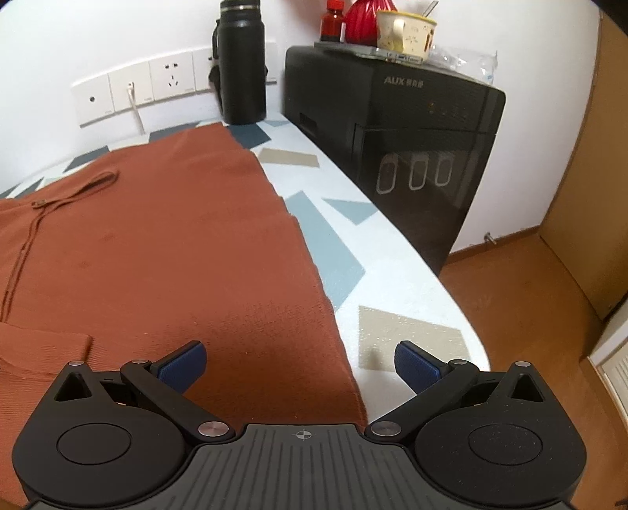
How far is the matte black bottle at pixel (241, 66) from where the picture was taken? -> 41.7 cm
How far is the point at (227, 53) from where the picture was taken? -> 39.6 cm
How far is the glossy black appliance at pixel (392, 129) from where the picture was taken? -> 35.2 cm
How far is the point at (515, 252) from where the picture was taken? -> 149.6 cm
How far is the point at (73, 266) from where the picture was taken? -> 23.1 cm
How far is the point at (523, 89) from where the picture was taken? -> 74.7 cm
